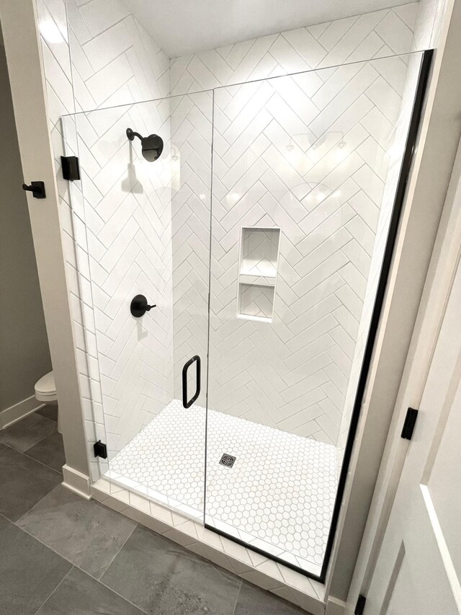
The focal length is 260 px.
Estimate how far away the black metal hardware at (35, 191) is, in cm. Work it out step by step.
Edge pixels: (22, 188), (45, 188)
Actual size ≈ 9.7 cm
Size in pixels = 45 - 22 = 23 px
Depth = focal length · actual size / size in pixels = 260 · 9.7 / 23 = 109.7 cm
